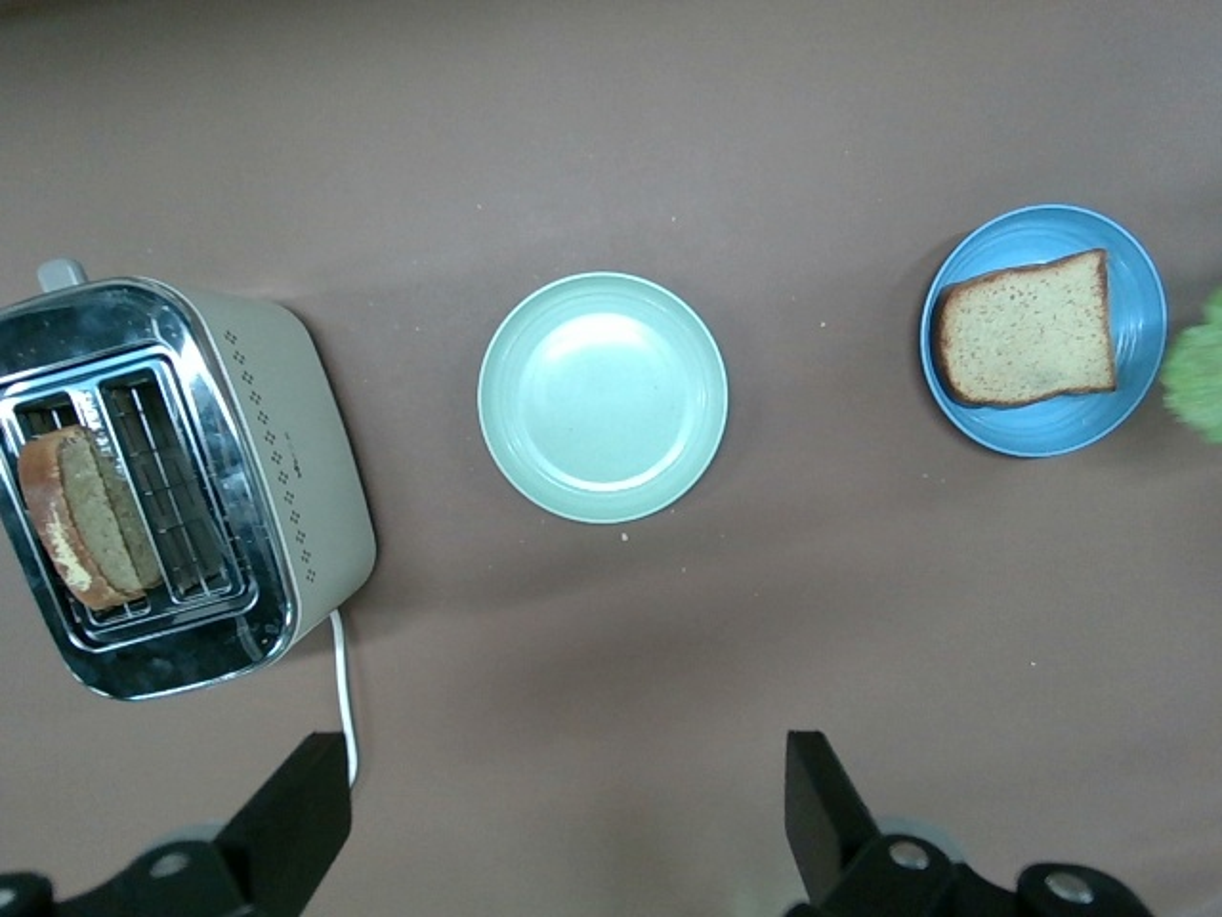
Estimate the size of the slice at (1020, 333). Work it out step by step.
Physical size ≈ 13.9 cm
Edges: (935, 347), (1108, 319)
Size in the image = sqrt((1108 - 935)^2 + (347 - 319)^2) = 175 px
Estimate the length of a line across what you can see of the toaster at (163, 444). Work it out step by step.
Physical size ≈ 24.4 cm
Edges: (111, 280), (237, 675)
Size in the image = sqrt((237 - 111)^2 + (675 - 280)^2) = 415 px
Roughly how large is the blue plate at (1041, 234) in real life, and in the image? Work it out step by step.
Physical size ≈ 19.8 cm
Edges: (1043, 205), (1043, 455)
Size in the image = 455 - 205 = 250 px
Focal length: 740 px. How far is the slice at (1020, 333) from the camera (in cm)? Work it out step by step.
Depth = focal length * physical size / size in the image = 740 * 13.9 / 175 = 58.8 cm
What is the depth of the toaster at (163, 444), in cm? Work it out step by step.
Depth = focal length * physical size / size in the image = 740 * 24.4 / 415 = 43.5 cm
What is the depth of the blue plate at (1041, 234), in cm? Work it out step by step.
Depth = focal length * physical size / size in the image = 740 * 19.8 / 250 = 58.6 cm
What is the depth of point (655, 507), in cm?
60.4
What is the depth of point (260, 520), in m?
0.441
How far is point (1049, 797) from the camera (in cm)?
66.6
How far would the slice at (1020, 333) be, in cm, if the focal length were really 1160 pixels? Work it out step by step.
Depth = focal length * physical size / size in the image = 1160 * 13.9 / 175 = 92.1 cm
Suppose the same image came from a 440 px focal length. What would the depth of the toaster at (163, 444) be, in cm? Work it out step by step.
Depth = focal length * physical size / size in the image = 440 * 24.4 / 415 = 25.9 cm
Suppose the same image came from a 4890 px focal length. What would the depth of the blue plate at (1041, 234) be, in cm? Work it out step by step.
Depth = focal length * physical size / size in the image = 4890 * 19.8 / 250 = 387.3 cm
